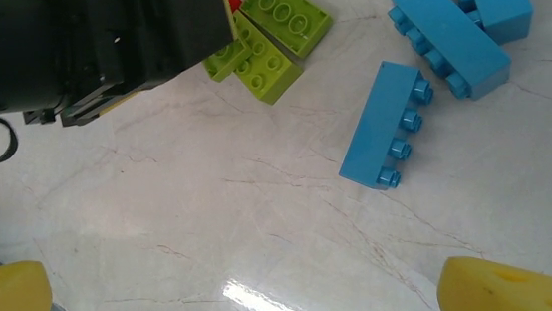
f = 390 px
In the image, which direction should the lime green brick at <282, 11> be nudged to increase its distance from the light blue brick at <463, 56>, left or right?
left

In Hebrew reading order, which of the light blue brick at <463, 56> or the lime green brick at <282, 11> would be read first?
the light blue brick

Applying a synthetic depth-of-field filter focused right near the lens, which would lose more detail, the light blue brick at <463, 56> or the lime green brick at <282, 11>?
the lime green brick

